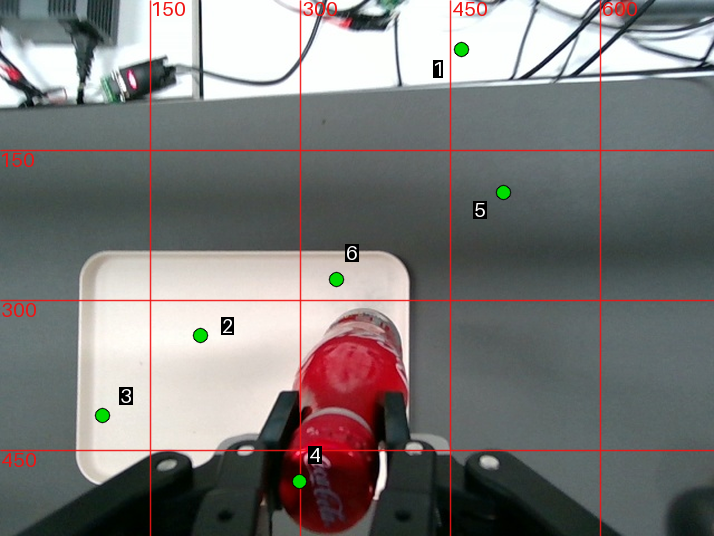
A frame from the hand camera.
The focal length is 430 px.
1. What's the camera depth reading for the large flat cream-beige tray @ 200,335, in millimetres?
486 mm
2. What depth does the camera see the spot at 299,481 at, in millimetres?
115 mm
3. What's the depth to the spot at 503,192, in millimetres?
464 mm
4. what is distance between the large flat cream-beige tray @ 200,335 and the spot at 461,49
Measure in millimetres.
433 mm
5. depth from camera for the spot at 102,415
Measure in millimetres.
493 mm
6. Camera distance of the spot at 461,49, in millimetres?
472 mm
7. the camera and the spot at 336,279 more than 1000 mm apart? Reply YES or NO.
NO
